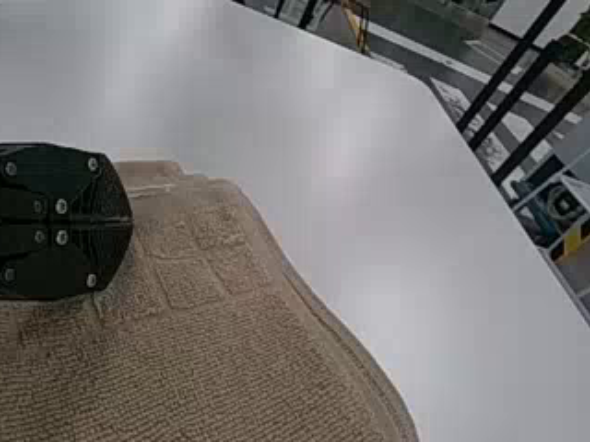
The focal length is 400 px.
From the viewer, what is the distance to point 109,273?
178mm

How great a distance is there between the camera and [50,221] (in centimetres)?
14.4

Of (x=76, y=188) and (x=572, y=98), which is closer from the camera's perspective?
(x=76, y=188)

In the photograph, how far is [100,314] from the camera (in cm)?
19.3

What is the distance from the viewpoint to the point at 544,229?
2.33 metres

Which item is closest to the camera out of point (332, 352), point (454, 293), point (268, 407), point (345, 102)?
point (268, 407)

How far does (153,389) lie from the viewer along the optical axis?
17.5cm

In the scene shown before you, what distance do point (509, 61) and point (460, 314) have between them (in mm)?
1891

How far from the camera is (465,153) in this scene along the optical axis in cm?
57.4

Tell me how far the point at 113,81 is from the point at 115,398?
28.6 centimetres

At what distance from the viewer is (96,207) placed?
168 millimetres

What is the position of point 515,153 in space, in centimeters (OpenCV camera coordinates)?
(105.8, -32.5, 199.9)

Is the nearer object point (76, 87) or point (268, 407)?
point (268, 407)

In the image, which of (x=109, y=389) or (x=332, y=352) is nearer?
(x=109, y=389)

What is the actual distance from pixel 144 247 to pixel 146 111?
6.39 inches

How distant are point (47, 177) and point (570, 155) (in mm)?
2657

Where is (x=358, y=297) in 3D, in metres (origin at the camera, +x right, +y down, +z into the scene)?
(0.044, 0.053, 0.282)

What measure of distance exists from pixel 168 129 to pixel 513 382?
0.32 meters

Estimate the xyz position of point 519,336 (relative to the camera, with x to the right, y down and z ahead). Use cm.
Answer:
(17.5, 9.1, 32.6)

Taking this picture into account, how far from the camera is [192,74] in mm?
421

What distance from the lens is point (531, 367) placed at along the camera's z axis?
0.999 feet

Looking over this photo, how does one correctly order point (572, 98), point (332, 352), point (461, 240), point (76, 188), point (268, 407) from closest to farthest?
point (76, 188) → point (268, 407) → point (332, 352) → point (461, 240) → point (572, 98)

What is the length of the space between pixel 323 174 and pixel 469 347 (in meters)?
0.19
